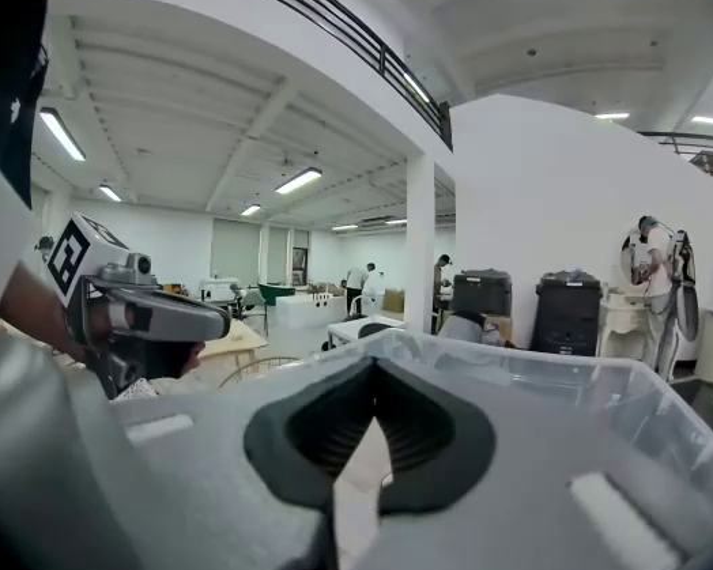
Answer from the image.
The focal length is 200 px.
distance from camera to the point at (536, 225), in m?
~1.83 m

Compute the depth of the point at (558, 255) in camera coordinates. (Unit: m)
~1.69 m

Where along the depth axis is the point at (319, 196), counting from the camera, in m?
~4.00 m

